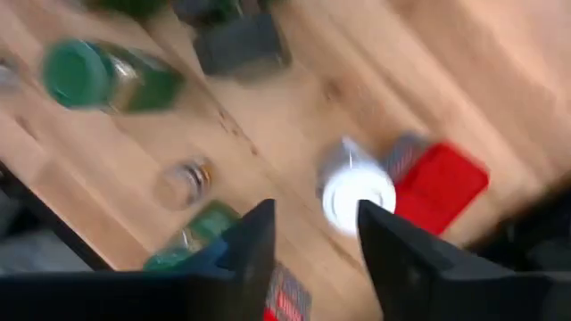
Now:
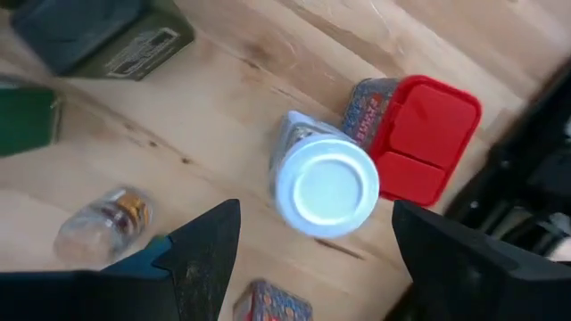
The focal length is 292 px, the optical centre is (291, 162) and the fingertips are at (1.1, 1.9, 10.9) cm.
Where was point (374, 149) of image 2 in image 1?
[400, 184]
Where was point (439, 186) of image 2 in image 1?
[442, 226]
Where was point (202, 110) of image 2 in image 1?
[279, 118]
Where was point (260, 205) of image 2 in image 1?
[300, 203]
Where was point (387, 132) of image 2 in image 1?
[413, 176]
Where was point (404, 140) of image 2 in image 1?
[424, 185]
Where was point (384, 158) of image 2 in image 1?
[405, 193]
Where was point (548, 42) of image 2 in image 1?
out of view
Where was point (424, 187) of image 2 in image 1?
[430, 223]
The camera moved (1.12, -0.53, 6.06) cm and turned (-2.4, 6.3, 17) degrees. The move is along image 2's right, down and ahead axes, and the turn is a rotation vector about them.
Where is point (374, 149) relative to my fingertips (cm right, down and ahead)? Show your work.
Same point in image 1: (400, 184)
Lens distortion: small
Without the rotation = (400, 184) rotated by (2.4, -6.3, -17) degrees = (365, 144)
Parallax in x = 365 - 374 = -9 px, too small to triangulate
Depth: about 15.3 cm
Right of the camera = (x - centre x) * depth / focal length = (374 - 291) * 15.3 / 292 = 4.3 cm
Down from the camera = (y - centre y) * depth / focal length = (149 - 162) * 15.3 / 292 = -0.7 cm
From the fingertips = (right, down, depth) - fingertips = (4.3, -0.7, 15.3) - (1.1, 1.9, 10.9) = (3.2, -2.6, 4.4) cm
Would closing now pinch that exact spot? no
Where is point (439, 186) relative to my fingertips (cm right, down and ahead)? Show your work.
Same point in image 1: (442, 226)
Lens distortion: small
Without the rotation = (442, 226) rotated by (2.4, -6.3, -17) degrees = (413, 171)
Parallax in x = 413 - 439 = -26 px
Pixels from centre = 413 - 291 = 122 px
Depth = (focal length * move right - pixels from centre * move ahead) / parallax = (292 * 1.12 - 122 * 6.06) / (-26) = (327.04 - 739.32) / (-26) = -412.28 / (-26) = 15.9 cm
Right of the camera = (x - centre x) * depth / focal length = (439 - 291) * 15.9 / 292 = 8.1 cm
Down from the camera = (y - centre y) * depth / focal length = (186 - 162) * 15.9 / 292 = 1.3 cm
From the fingertips = (right, down, depth) - fingertips = (8.1, 1.3, 15.9) - (1.1, 1.9, 10.9) = (7.0, -0.6, 5.0) cm
Would closing now pinch that exact spot? no
